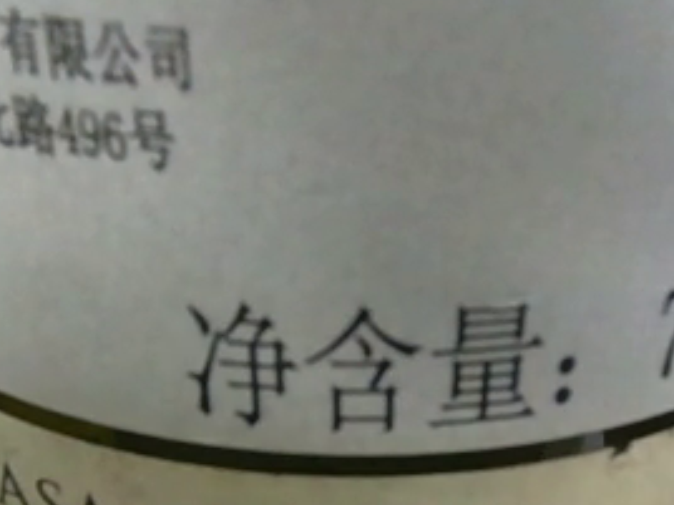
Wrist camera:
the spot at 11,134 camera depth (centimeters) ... 5.2
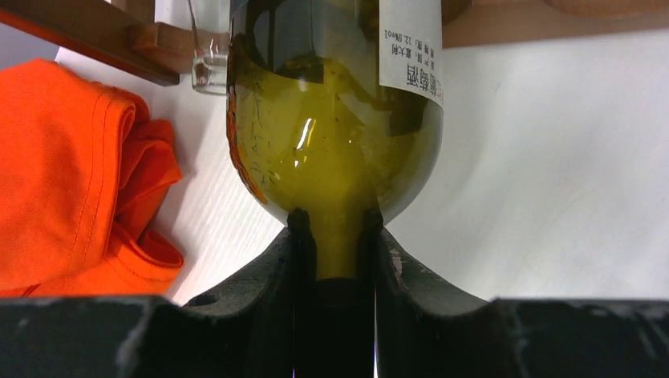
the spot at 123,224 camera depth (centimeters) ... 22.1
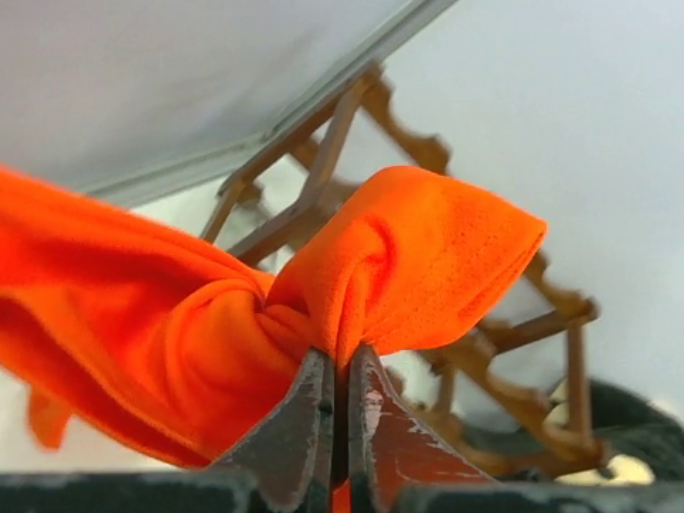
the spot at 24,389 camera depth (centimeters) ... 51.5
